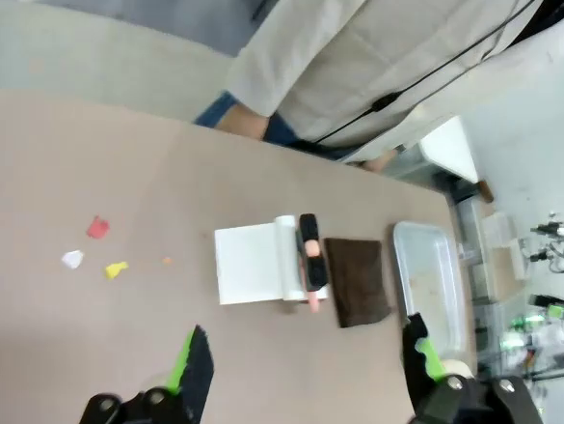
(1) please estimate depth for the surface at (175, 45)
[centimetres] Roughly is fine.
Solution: Approximately 163 cm.
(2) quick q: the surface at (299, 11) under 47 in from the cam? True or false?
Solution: True
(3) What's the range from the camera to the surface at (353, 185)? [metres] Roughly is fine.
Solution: Estimated at 0.73 m.
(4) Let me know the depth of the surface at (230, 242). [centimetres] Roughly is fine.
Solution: 46 cm or so.
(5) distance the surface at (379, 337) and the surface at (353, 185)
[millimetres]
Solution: My estimate is 318 mm.
